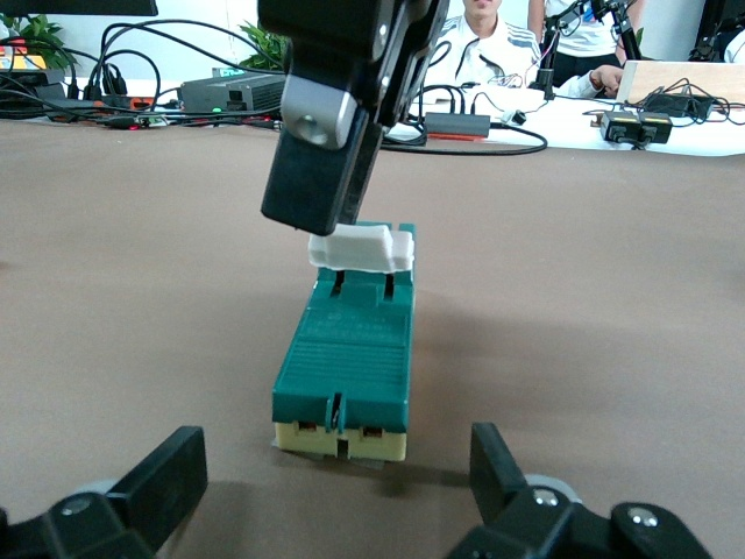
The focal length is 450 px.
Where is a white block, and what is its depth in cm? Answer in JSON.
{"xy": [362, 248], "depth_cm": 17.8}
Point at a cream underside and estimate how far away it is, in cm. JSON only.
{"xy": [335, 437], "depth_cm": 14.9}
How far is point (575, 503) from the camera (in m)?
0.10
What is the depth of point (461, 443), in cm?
16.1
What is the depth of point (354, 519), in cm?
13.4
